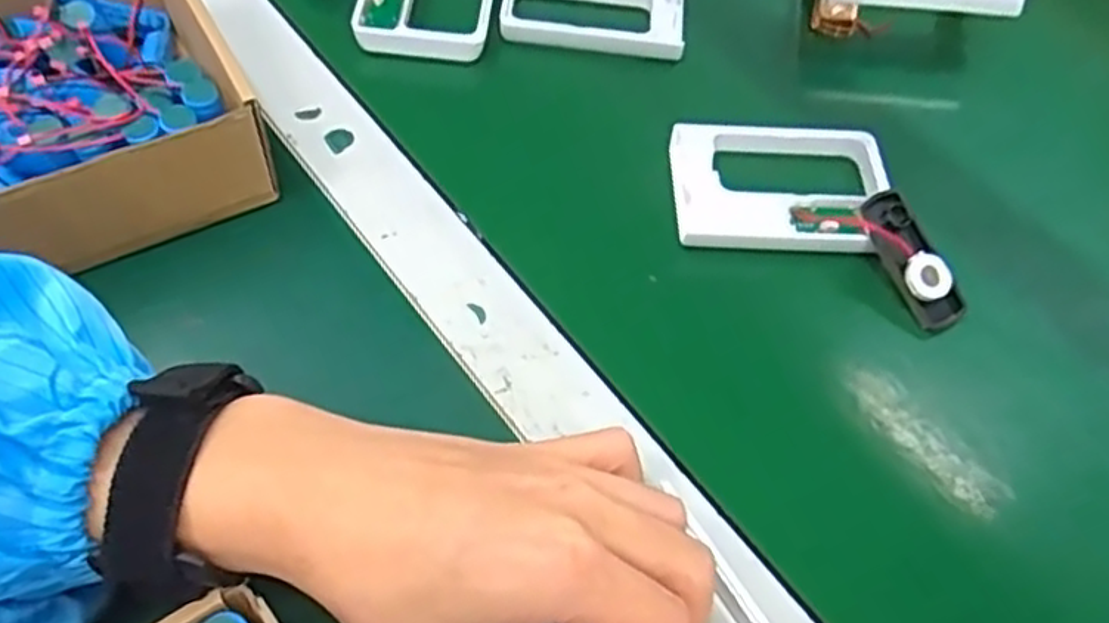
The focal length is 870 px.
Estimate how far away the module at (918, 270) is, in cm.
37.2
